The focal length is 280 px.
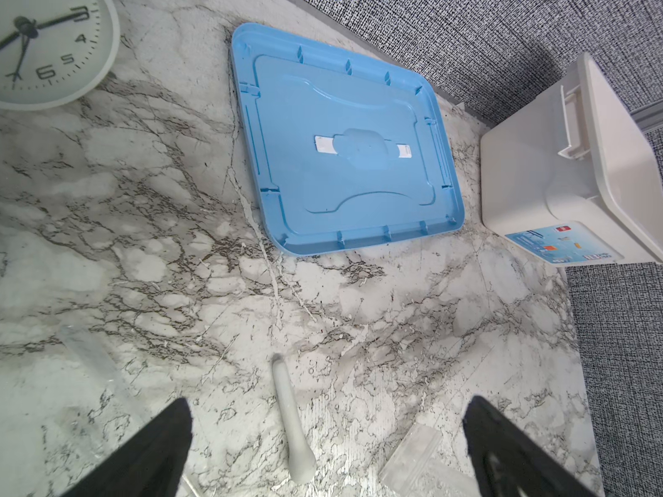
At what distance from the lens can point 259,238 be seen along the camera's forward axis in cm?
27.7

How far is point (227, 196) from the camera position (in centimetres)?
26.8

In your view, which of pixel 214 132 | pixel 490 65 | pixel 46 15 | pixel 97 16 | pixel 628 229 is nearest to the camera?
pixel 46 15

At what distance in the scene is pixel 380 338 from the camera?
1.089ft

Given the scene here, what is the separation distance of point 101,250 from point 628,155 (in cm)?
80.6

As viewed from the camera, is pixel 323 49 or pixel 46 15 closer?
pixel 46 15

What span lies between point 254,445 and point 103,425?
11.4cm

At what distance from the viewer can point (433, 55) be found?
489mm

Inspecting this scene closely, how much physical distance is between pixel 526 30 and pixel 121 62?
568 mm

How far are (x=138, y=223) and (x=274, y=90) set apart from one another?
196 millimetres

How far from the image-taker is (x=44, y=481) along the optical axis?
0.556ft

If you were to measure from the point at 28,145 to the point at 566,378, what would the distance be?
0.830m

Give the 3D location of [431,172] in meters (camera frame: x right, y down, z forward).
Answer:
(0.155, -0.110, 0.439)

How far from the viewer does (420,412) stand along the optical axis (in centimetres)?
34.2

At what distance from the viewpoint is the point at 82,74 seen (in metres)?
0.207

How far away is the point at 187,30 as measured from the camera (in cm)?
28.0

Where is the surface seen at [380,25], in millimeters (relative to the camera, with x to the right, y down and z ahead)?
(75, -323, 441)

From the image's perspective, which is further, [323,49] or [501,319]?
[501,319]

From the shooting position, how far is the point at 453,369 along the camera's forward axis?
15.30 inches

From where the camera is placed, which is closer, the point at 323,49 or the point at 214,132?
the point at 214,132

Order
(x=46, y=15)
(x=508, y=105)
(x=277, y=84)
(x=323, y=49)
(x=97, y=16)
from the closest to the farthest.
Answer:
(x=46, y=15)
(x=97, y=16)
(x=277, y=84)
(x=323, y=49)
(x=508, y=105)

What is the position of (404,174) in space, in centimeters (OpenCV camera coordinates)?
(10.5, -9.9, 40.5)

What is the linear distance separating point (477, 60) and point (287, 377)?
0.571 meters
